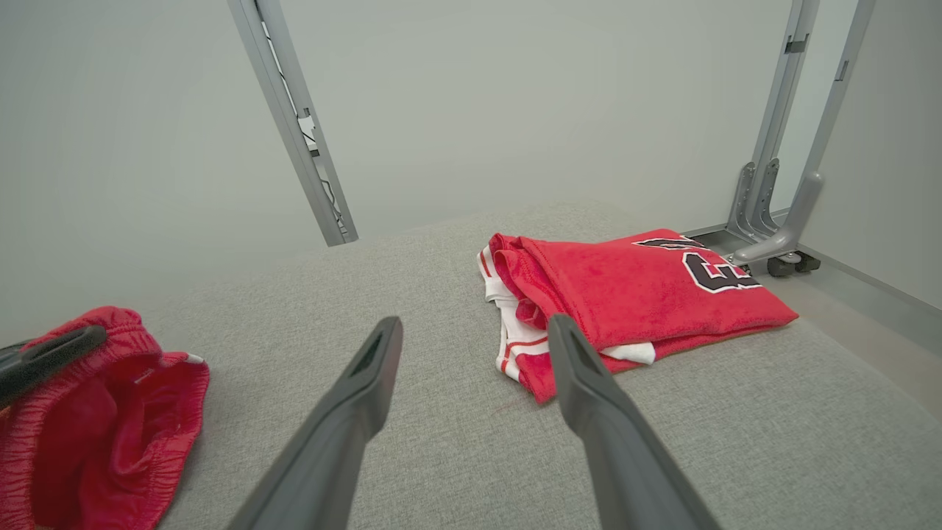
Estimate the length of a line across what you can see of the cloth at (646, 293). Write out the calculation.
True size ≈ 19.3 cm
Opposite edges: (515, 297), (767, 291)
Apparent size = sqrt((767 - 515)^2 + (297 - 291)^2) = 252 px
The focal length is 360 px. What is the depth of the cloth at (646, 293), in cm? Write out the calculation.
Depth = focal length * true size / apparent size = 360 * 19.3 / 252 = 27.6 cm
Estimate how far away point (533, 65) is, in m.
0.661
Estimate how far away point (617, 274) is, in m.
0.274
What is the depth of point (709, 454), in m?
0.191
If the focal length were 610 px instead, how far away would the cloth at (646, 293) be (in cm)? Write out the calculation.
Depth = focal length * true size / apparent size = 610 * 19.3 / 252 = 46.7 cm
